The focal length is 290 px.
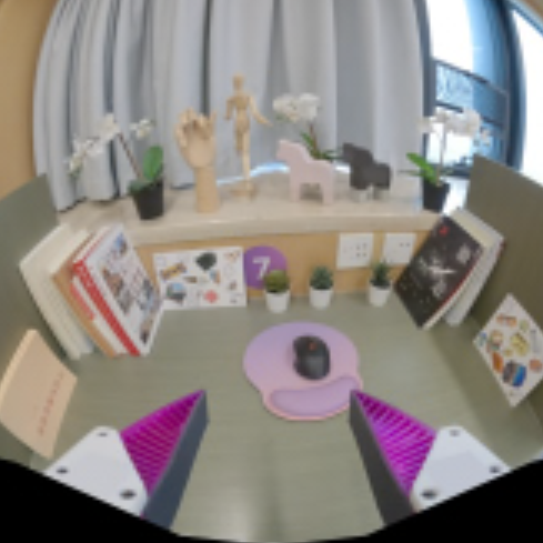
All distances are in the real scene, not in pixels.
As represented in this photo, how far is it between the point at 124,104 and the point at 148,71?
206 mm

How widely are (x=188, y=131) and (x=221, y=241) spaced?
261 mm

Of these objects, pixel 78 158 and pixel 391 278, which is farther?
pixel 391 278

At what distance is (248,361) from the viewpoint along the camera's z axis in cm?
56.0

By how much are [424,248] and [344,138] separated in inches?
18.80

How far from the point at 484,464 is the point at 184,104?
950mm

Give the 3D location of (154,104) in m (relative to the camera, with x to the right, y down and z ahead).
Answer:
(-0.404, -0.582, 0.832)

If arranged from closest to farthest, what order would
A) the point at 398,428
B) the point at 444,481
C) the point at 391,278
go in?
the point at 444,481
the point at 398,428
the point at 391,278

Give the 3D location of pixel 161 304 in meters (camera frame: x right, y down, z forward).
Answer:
(-0.277, 0.082, 0.695)

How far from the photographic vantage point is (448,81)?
0.902m

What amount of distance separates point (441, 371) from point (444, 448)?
538 mm

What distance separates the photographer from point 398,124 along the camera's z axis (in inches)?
34.86

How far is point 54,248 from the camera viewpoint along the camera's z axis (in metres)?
0.510

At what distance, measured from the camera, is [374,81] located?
2.513 feet

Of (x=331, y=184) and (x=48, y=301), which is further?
(x=331, y=184)

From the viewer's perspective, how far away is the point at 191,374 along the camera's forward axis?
0.536m

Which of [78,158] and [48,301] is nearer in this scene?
[48,301]

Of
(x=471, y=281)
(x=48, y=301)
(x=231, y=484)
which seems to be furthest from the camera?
(x=471, y=281)

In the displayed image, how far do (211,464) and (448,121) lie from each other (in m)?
0.841

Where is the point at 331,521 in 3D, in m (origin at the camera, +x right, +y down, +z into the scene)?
(0.085, 0.353, 0.288)

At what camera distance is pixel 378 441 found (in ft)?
0.309

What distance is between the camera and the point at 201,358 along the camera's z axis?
57.4cm

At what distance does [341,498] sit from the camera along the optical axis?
1.052 feet
